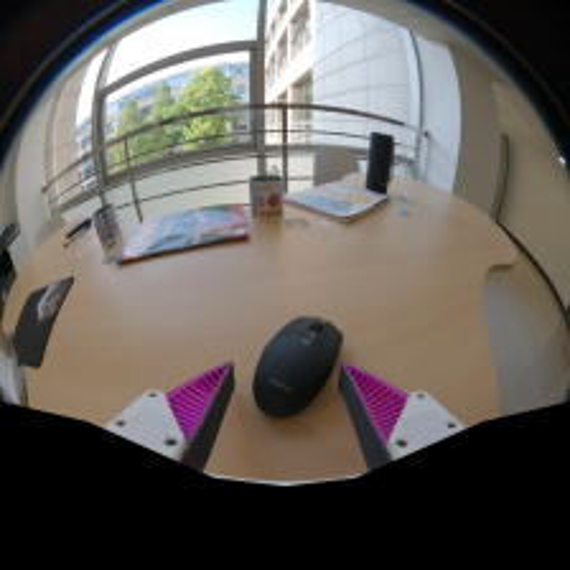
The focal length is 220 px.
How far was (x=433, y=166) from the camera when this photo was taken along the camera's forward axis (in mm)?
1505

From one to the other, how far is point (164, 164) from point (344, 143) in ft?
5.00

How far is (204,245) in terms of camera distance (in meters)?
0.39

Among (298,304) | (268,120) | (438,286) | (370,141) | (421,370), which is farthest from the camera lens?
(268,120)

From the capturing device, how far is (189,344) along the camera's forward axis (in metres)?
0.23

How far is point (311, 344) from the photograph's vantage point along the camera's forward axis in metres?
0.19

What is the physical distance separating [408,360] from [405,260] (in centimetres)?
20.5

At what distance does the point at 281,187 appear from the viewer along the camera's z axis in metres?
0.43

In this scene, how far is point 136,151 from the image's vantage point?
4.113ft

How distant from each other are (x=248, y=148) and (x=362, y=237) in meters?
1.57

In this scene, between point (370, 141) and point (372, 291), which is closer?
point (372, 291)

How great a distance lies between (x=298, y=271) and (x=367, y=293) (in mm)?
105

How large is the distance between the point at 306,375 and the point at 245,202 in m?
1.83

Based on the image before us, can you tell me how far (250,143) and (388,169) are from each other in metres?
1.33

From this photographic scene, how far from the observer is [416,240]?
411mm

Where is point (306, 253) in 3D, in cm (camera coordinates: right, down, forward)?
(3.5, -5.1, 36.3)

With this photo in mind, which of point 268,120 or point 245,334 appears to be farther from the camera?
point 268,120

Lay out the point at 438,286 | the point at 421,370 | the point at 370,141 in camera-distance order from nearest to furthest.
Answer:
the point at 421,370 < the point at 438,286 < the point at 370,141

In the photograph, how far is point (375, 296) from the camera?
0.28 metres

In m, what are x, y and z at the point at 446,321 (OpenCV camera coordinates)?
(0.222, 0.052, 0.244)

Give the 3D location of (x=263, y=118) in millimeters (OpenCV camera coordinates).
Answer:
(-169, -1274, 1350)

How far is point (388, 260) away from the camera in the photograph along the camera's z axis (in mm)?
349
